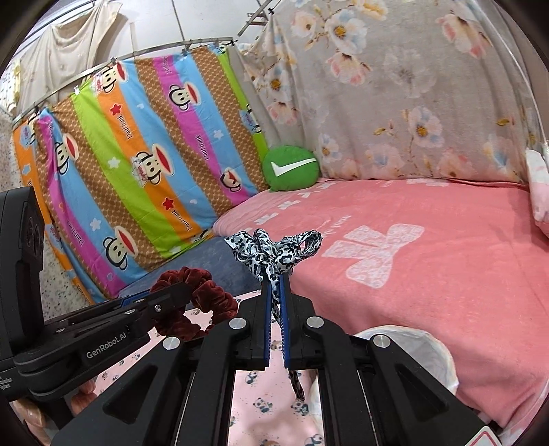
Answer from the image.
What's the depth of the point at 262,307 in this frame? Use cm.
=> Its depth is about 8.7 centimetres.
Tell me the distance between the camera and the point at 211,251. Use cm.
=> Depth: 100.4 centimetres.
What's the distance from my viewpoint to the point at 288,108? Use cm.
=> About 107.6 centimetres from the camera.
